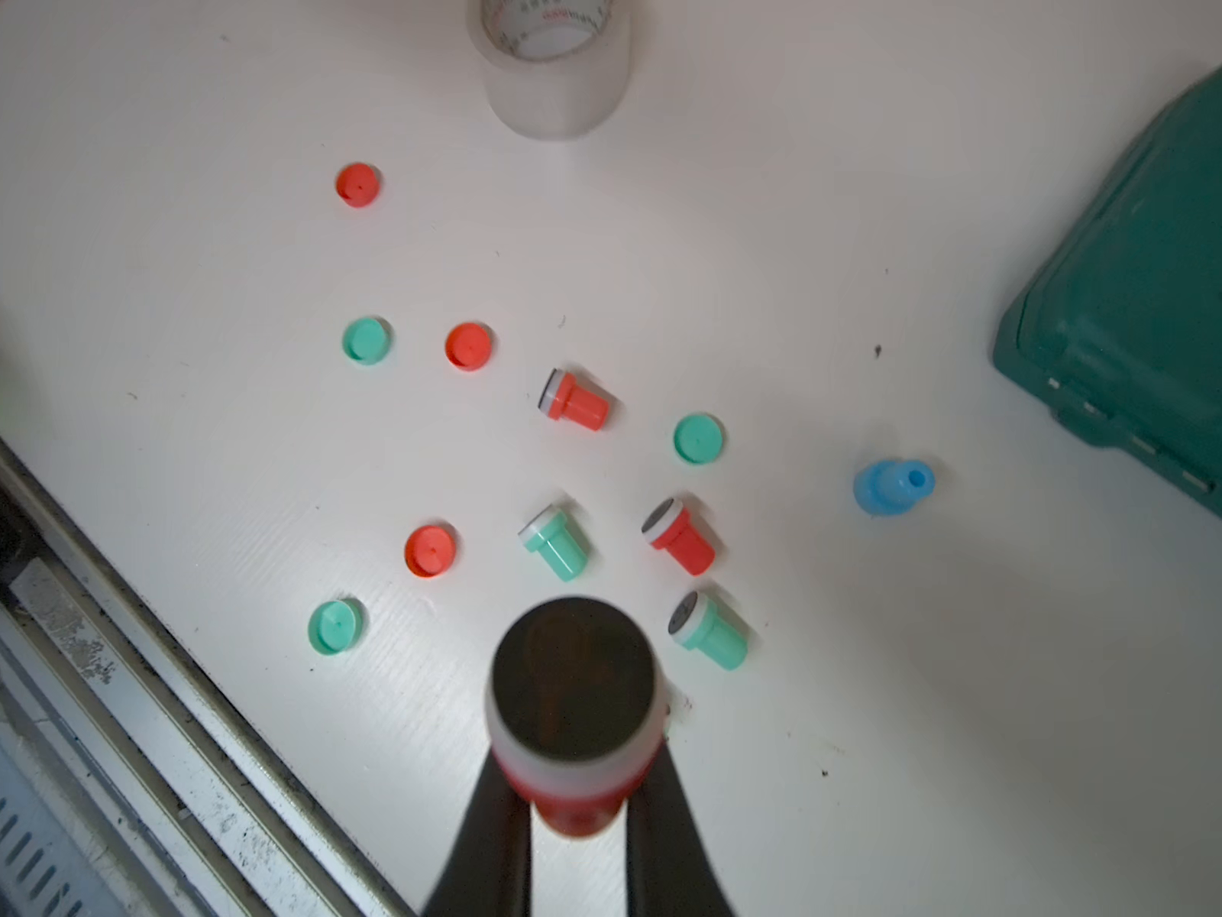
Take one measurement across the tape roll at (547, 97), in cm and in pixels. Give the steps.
Actual span ~ 9.2 cm
Edge pixels: (482, 69), (628, 69)
Apparent span = 628 - 482 = 146 px
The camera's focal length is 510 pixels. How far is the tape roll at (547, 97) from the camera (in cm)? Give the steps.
Depth = focal length * actual span / apparent span = 510 * 9.2 / 146 = 32.1 cm
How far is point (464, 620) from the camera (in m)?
0.28
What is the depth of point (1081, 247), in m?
0.24
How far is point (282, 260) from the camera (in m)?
0.33
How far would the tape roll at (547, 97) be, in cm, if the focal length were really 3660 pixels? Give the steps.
Depth = focal length * actual span / apparent span = 3660 * 9.2 / 146 = 230.6 cm
